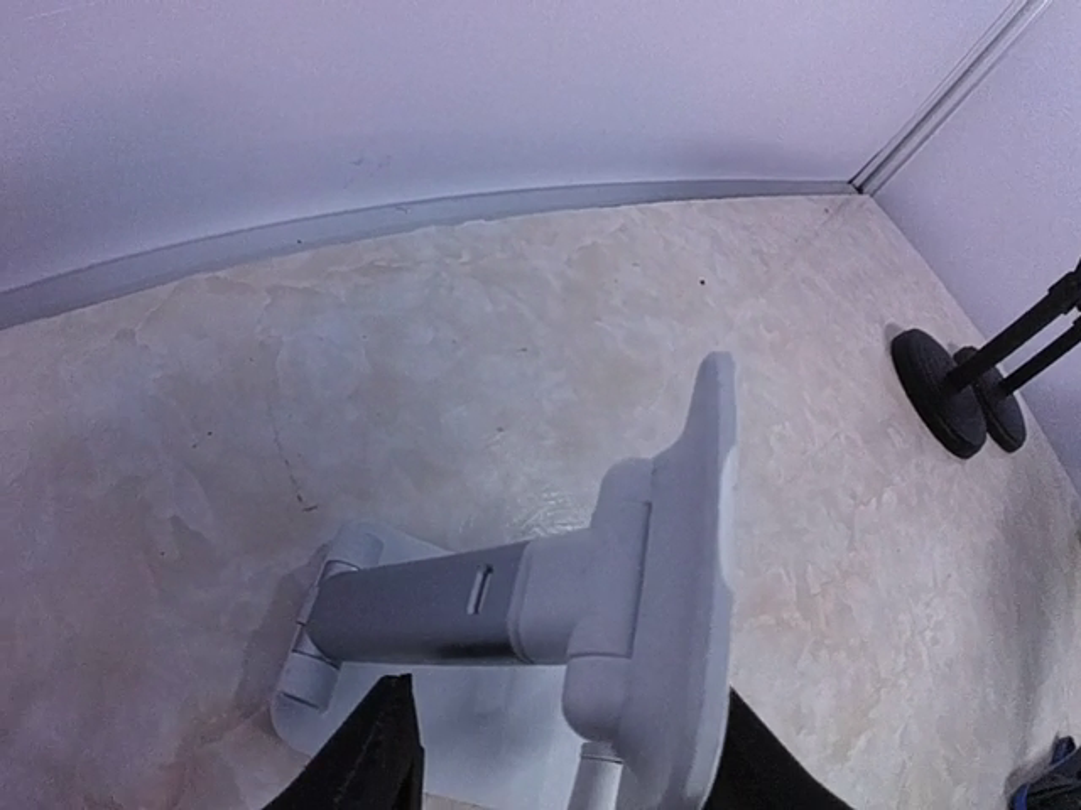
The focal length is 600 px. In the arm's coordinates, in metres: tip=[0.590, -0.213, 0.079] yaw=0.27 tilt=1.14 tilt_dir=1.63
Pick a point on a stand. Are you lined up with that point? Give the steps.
Stand: pixel (613, 606)
Going straight down, the gripper lands at: (550, 700)
Gap right in the picture ≈ -0.005 m, ignoring height (the point only appears right of the landing spot because of the viewpoint)
Gap up in the picture ≈ 0.008 m
Picture right, in the arm's axes = (cos(yaw), sin(yaw)) = (cos(0.27), sin(0.27)) = (0.964, 0.267)
Picture up, in the arm's axes = (-sin(yaw), cos(yaw)) = (-0.267, 0.964)
Move = gap right · picture right + gap up · picture up = -0.005 · (0.964, 0.267) + 0.008 · (-0.267, 0.964) = (-0.007, 0.006) m
Goal = tip + move = (0.590, -0.213) + (-0.007, 0.006) = (0.583, -0.207) m
Distance to move = √((-0.007)² + 0.006²) = 0.009 m
Lined up (within 0.02 m)? 0.009 < 0.02, so yes
